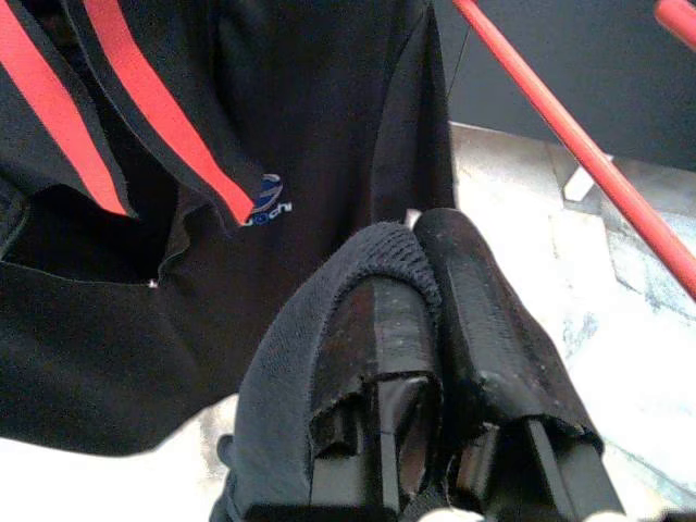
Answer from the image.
Of the point at (28, 484) and the point at (612, 434), which lies nearer to the camera? Answer: The point at (28, 484), it seems.
Of the point at (572, 296) and the point at (162, 123), which lies nearer to the camera? Answer: The point at (162, 123), it seems.
Of the point at (62, 477) and the point at (265, 52), which lies nearer to the camera? Answer: The point at (265, 52), it seems.
Range to the point at (393, 88)? Answer: Depth: 26.1 cm.
Measure the straight-line distance from the point at (572, 296) to the point at (62, 477). Answer: It comes to 99.7 cm.
